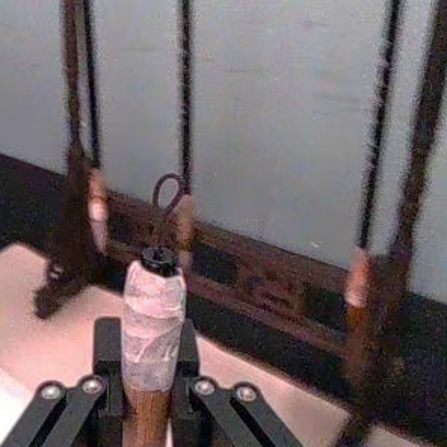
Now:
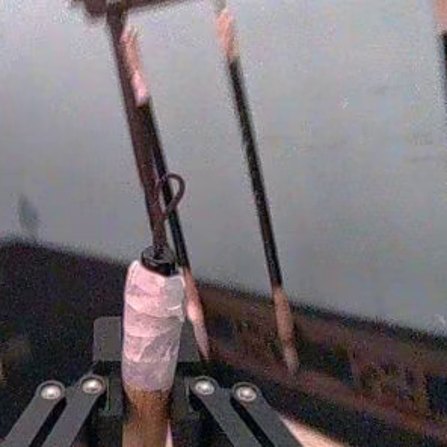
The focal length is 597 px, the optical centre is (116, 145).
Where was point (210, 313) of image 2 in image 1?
[114, 214]
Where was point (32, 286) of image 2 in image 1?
out of view
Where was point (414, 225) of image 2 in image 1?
[311, 155]
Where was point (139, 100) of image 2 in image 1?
out of view
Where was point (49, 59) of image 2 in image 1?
out of view
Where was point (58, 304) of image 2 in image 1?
out of view
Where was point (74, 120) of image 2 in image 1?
out of view
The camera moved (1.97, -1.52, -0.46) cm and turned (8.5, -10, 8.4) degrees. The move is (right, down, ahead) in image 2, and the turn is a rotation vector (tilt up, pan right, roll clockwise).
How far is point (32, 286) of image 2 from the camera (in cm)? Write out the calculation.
Same point in image 1: out of view, so can't triangulate
Depth by eye ≈ 81.9 cm
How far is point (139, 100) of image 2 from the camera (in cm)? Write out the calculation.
Same point in image 1: out of view, so can't triangulate
Depth by eye ≈ 42.4 cm
